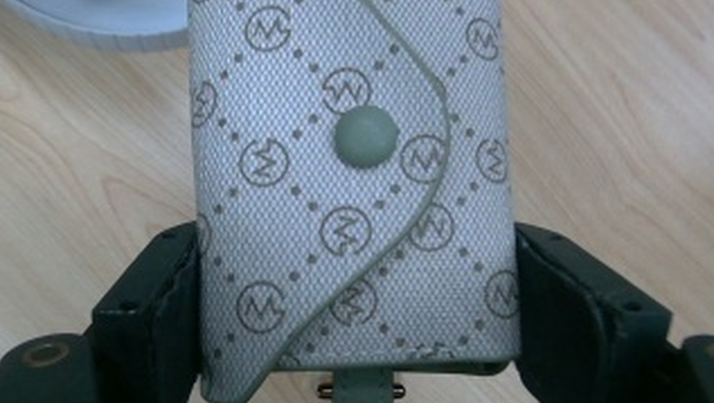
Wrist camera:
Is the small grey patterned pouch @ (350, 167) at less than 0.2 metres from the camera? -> yes
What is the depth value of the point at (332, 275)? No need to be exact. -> 0.08 metres
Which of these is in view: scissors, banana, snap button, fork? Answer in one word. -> Button
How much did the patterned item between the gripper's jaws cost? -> Can't tell from the photo.
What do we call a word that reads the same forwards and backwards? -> A word that reads the same both ways is called a palindrome.
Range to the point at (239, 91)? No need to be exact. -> 0.08 metres
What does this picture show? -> A gripper's dark jaws are on either side of a light grey patterned pouch or wallet with a green button, above a light wood-look surface.
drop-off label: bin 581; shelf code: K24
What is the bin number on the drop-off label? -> Bin 581
